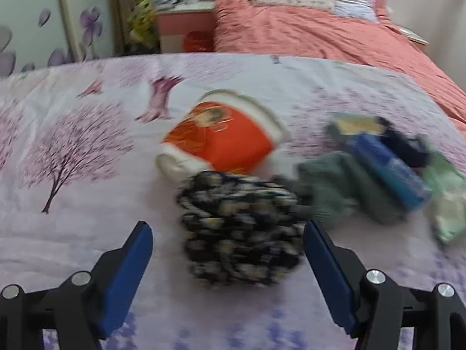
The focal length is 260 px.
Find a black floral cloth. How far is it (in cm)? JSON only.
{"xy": [243, 224], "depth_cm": 12.4}
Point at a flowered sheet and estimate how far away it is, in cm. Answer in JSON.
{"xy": [17, 178], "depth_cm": 19.0}
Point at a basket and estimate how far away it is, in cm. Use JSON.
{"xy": [198, 40], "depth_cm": 161.9}
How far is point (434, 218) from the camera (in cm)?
16.9
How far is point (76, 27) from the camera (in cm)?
119.2
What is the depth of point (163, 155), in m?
0.180
